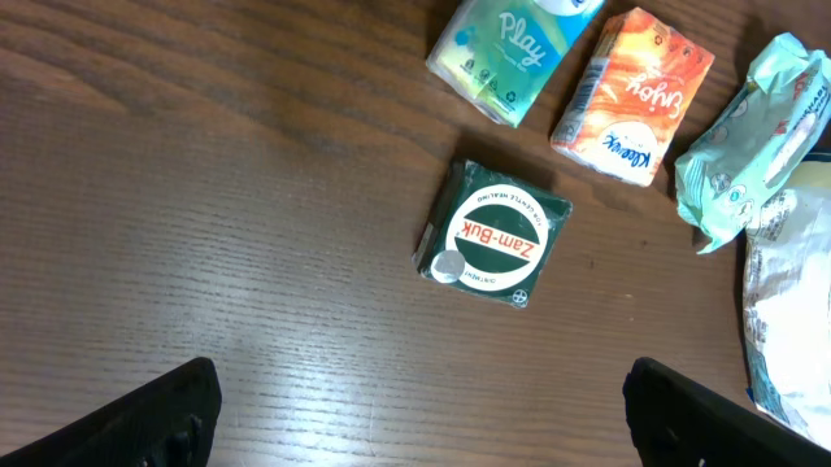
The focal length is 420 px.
Question: Suppose the fingertips of the gripper sit at the origin. Along the camera axes, x right, y up, z backward, where is the teal packet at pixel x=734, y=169, in centimeters?
Answer: 16.8, 6.8, -12.6

